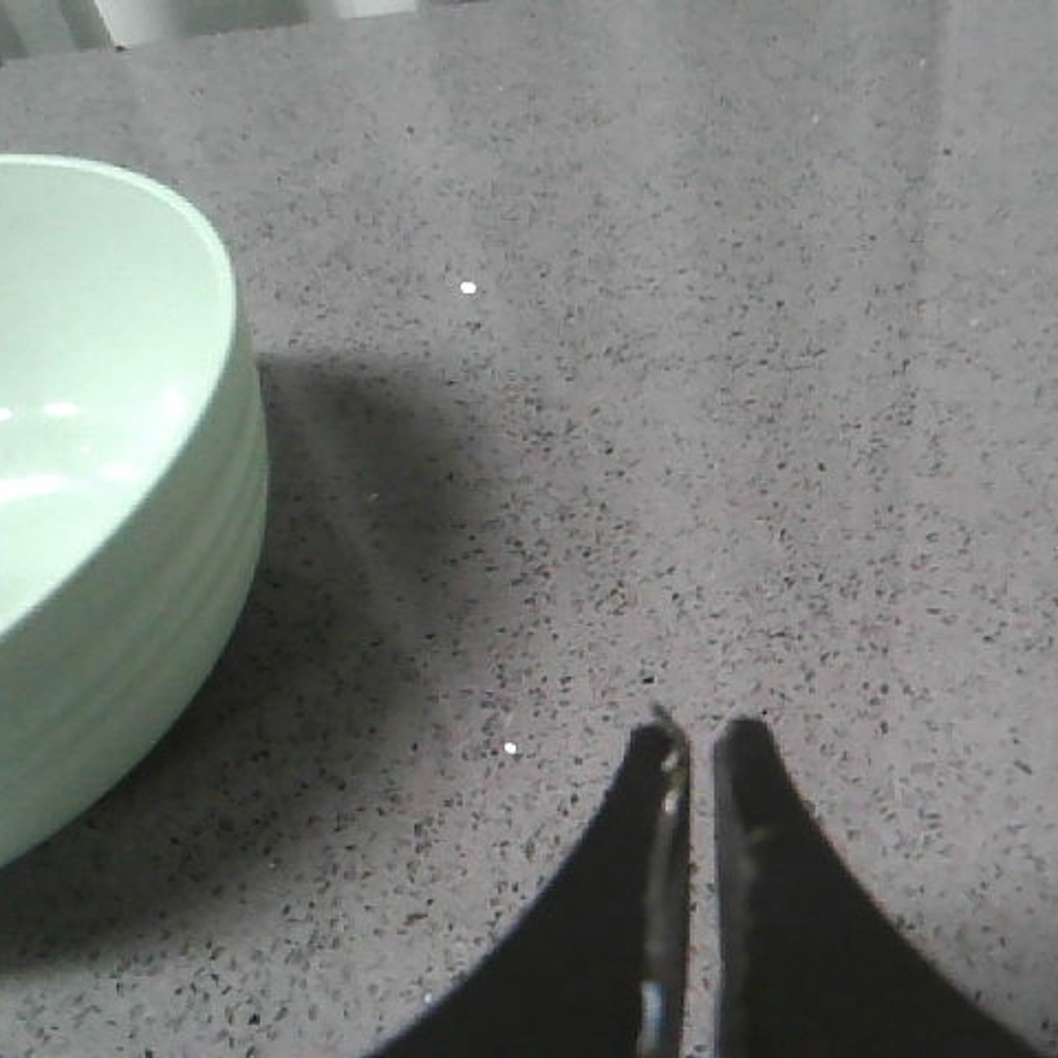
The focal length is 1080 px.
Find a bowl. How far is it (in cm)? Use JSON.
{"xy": [117, 402], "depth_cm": 30.3}
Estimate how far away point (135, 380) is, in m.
0.298
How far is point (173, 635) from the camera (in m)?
0.212
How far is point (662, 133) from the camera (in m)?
0.448
